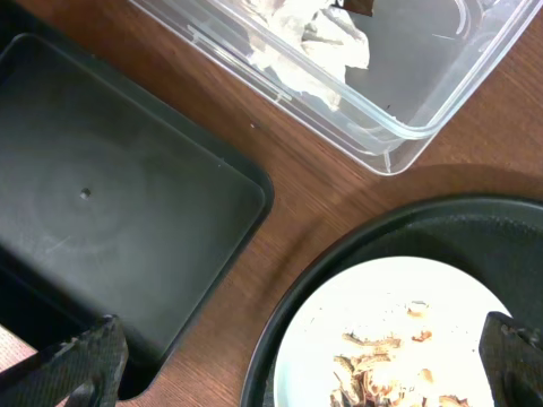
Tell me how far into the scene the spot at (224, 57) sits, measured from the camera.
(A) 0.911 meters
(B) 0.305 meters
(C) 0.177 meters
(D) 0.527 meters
B
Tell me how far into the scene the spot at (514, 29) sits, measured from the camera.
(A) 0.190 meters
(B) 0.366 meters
A
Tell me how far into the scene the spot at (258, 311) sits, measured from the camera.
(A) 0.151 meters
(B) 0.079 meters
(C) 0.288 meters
C
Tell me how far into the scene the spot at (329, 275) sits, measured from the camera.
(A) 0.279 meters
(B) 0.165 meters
A
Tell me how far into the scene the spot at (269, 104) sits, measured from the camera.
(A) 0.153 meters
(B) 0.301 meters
B
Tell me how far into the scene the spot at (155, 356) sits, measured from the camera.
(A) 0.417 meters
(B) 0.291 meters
B
